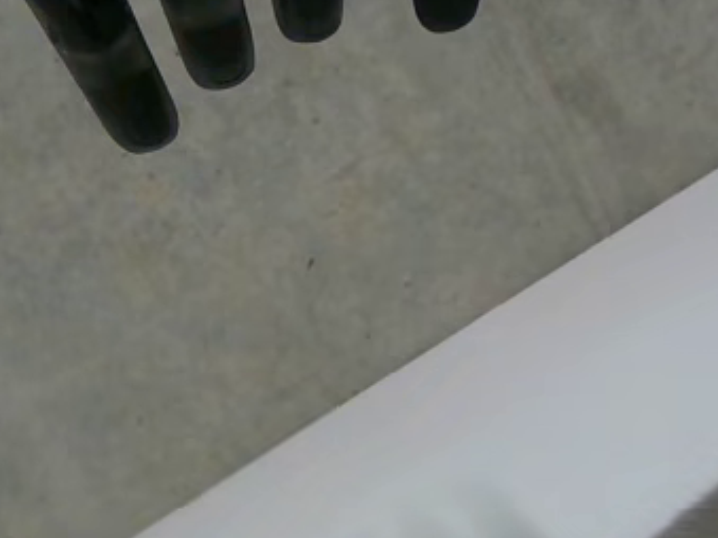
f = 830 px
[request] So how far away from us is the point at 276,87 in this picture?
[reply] ~23.1 in
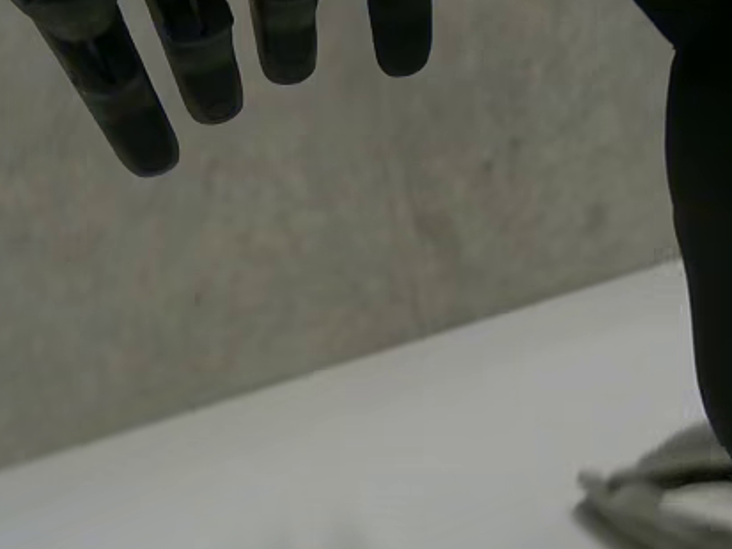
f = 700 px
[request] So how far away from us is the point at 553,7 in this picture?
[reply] ~28.2 in
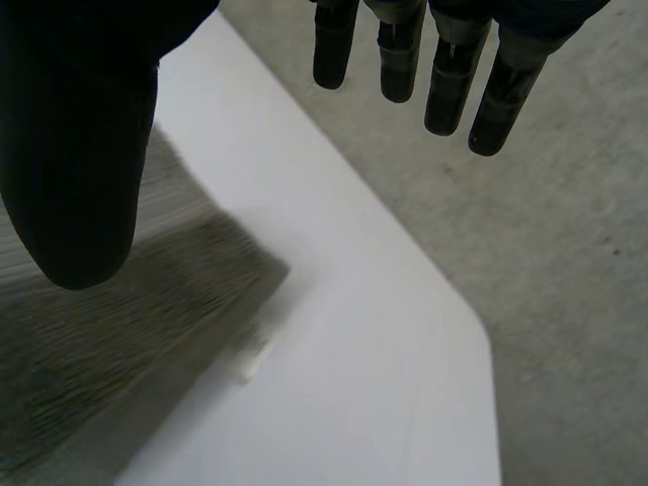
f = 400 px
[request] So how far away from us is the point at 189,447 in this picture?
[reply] ~7.2 in
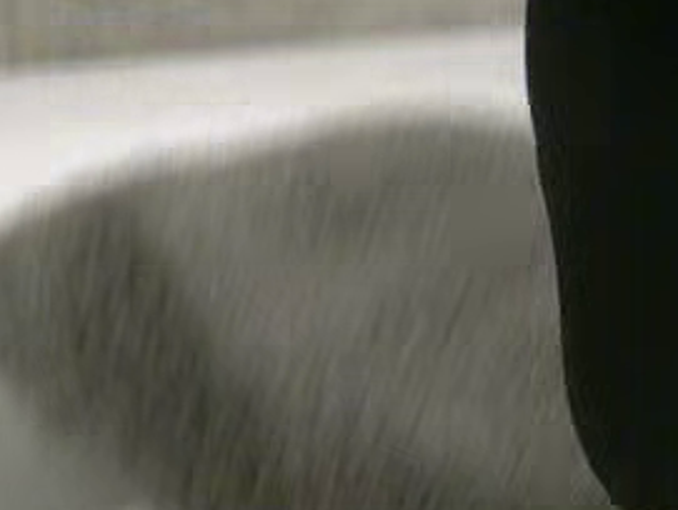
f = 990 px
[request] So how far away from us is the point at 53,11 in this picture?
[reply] ~25.7 in
